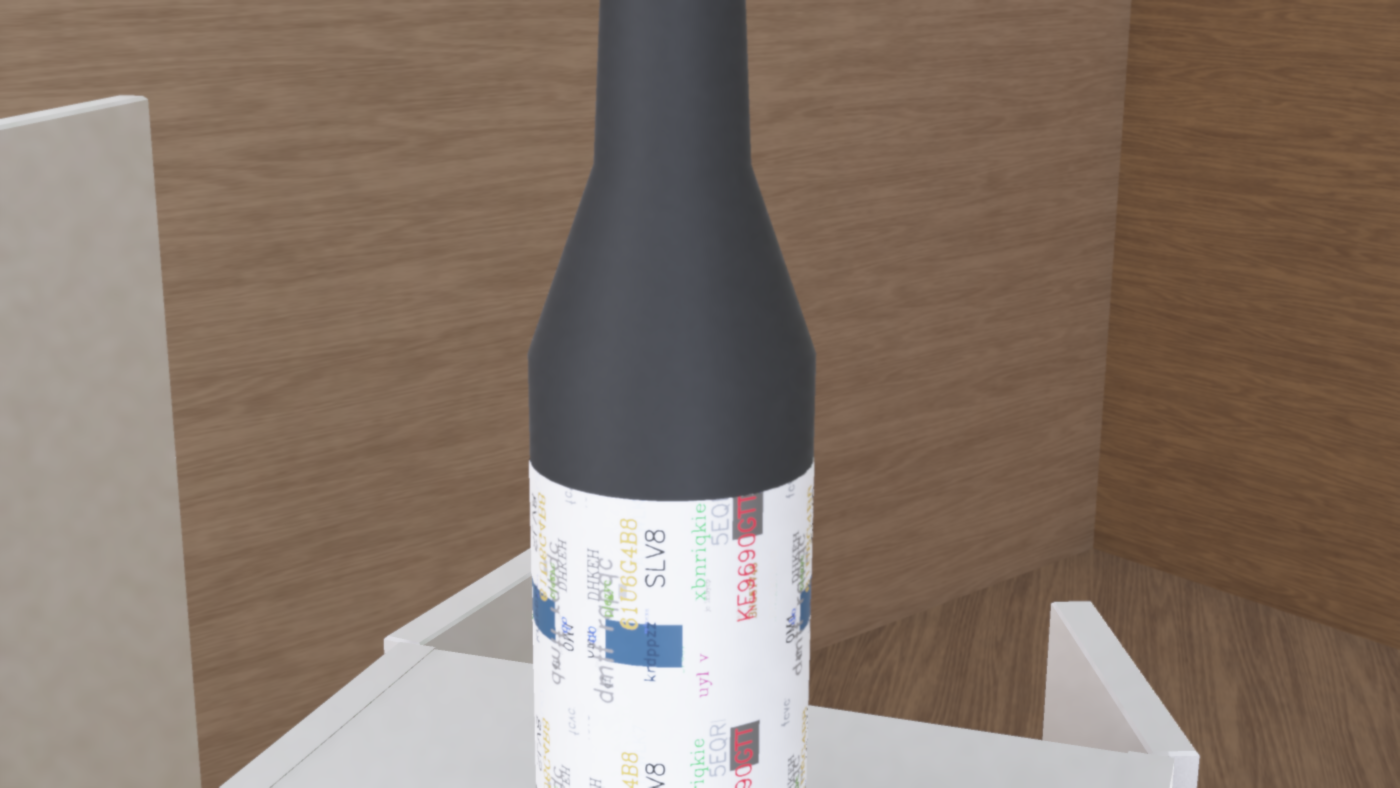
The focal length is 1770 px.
Figure out whether pixel x=382, y=717 or pixel x=1047, y=447 is nearer the camera. Pixel x=382, y=717
how far is it pixel x=845, y=774 to pixel x=1047, y=447 3.78 metres
In this picture, how far from the camera is pixel x=723, y=530? 0.35 metres
Checking: how far is pixel x=820, y=527 from my camera right now? 3.71 metres
Quick one: depth of pixel x=845, y=774? 0.48 metres
Determine whether pixel x=932, y=189 is located at a distance greater than 2 metres from the camera. True or false? True
Distance from camera to pixel x=451, y=257: does it exceed 6 metres? True or false? False
Tell me how far it is between pixel x=451, y=257 and pixel x=932, y=189. 1.20 metres
